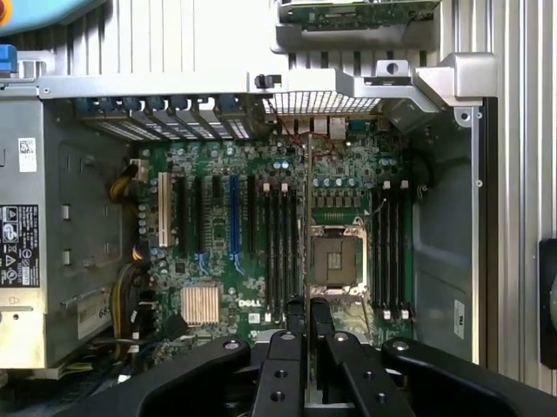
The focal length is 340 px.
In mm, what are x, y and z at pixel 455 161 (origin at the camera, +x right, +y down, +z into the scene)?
(149, -43, 286)

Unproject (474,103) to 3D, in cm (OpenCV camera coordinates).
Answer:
(14.6, -8.1, 25.1)

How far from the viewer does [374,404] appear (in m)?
0.073

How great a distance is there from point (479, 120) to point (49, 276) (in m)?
0.349

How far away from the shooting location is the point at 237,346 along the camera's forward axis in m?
0.102

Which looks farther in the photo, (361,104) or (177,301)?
(177,301)

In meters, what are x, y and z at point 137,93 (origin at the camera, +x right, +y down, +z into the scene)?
(-0.105, -0.089, 0.254)

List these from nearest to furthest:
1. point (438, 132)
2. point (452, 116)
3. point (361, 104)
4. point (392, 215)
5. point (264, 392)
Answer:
1. point (264, 392)
2. point (452, 116)
3. point (438, 132)
4. point (361, 104)
5. point (392, 215)

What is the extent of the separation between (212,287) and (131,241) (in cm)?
10.9

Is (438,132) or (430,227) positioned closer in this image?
(438,132)

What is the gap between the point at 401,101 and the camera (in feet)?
0.969

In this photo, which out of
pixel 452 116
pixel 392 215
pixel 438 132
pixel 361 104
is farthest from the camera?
pixel 392 215

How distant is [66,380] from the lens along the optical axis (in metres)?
0.348

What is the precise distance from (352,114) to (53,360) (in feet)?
1.175

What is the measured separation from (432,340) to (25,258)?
14.76 inches

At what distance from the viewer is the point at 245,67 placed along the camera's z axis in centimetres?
42.0

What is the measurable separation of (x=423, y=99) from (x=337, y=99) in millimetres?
81

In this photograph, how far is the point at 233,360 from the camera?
0.096 meters

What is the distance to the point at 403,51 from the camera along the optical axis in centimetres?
41.6

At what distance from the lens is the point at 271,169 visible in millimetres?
403

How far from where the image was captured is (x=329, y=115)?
36.9cm

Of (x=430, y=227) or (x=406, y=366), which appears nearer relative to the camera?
(x=406, y=366)

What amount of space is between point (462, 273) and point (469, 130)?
0.115 metres
